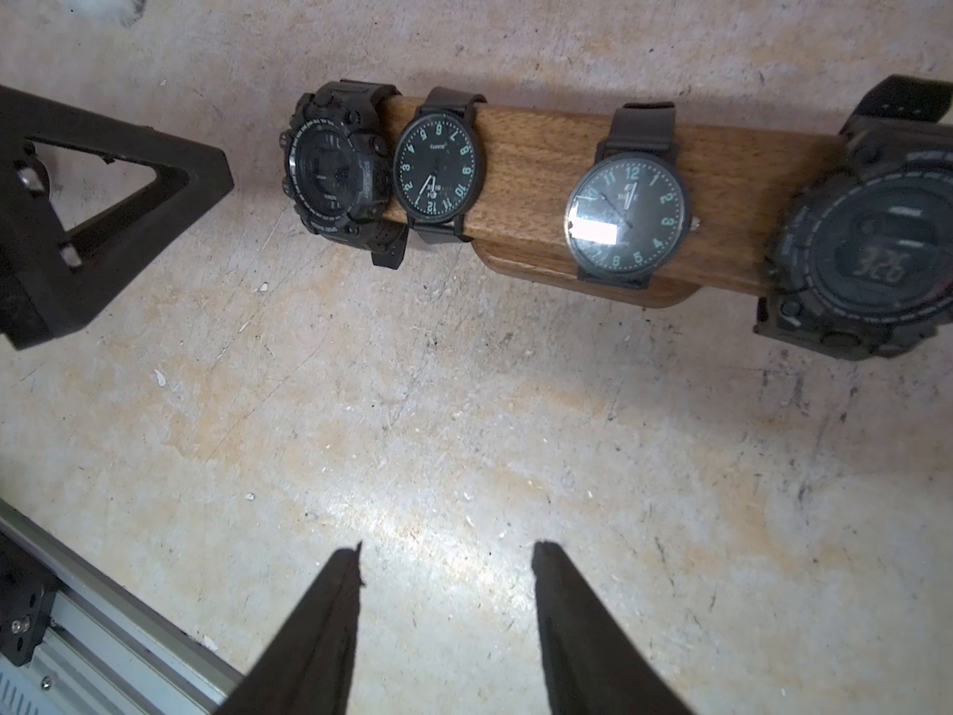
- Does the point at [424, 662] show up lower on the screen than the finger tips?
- yes
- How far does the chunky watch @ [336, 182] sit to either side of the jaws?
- 0.047 meters left
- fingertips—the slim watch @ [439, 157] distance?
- approx. 0.143 meters
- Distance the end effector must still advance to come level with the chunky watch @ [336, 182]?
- approx. 0.123 meters
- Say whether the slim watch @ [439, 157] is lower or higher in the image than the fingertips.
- higher
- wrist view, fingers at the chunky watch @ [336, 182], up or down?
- up
